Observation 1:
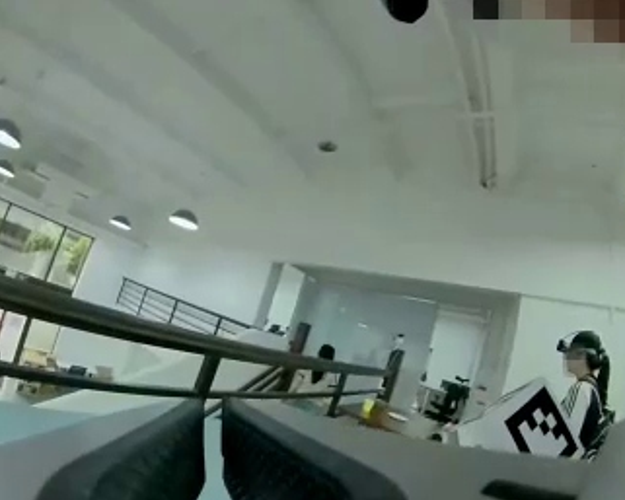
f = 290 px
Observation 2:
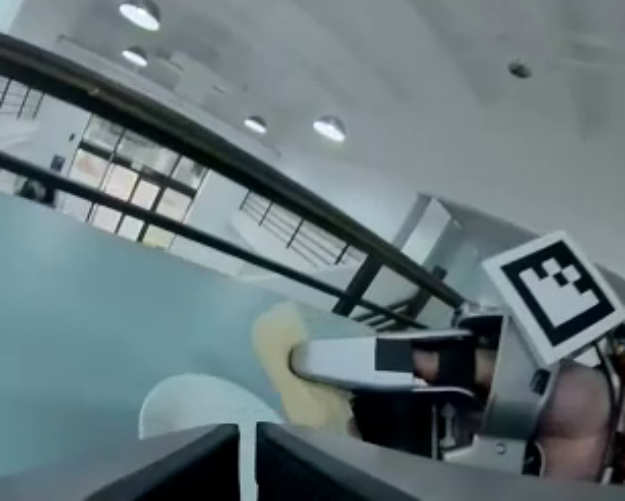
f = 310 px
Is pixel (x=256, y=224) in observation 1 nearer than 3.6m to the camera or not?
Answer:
No.
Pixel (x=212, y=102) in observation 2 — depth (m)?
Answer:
Approximately 6.06m.
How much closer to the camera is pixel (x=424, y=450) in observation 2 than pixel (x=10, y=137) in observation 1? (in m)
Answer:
1.93m.
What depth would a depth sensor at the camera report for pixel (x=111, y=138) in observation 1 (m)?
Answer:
Approximately 4.14m.
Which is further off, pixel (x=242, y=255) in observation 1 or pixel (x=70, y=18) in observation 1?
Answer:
Pixel (x=242, y=255) in observation 1.
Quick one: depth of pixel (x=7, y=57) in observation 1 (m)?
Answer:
Approximately 2.15m.
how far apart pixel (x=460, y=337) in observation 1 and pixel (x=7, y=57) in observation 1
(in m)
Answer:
Approximately 7.78m.
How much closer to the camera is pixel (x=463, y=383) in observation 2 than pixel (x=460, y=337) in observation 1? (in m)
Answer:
4.39m.
